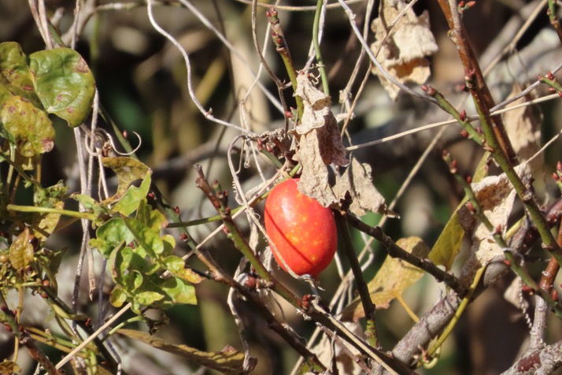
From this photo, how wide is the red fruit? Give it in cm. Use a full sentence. The real width of the red fruit is roughly 3.6 cm.
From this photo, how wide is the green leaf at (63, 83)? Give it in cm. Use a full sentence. The real width of the green leaf at (63, 83) is roughly 4.3 cm.
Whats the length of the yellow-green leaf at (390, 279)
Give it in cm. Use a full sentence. Taking its longest dimension, the yellow-green leaf at (390, 279) measures about 6.6 cm.
